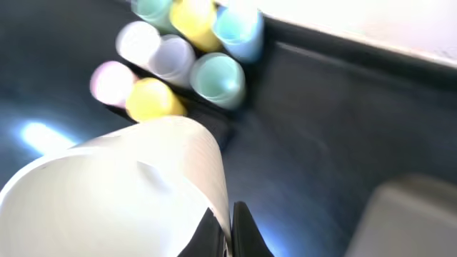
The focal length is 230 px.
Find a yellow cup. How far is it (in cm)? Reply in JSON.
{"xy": [153, 103], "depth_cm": 36.7}
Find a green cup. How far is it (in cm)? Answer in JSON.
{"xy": [216, 74], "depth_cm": 36.7}
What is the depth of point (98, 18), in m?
0.57
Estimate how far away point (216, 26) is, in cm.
37.2
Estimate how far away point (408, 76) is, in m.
0.36
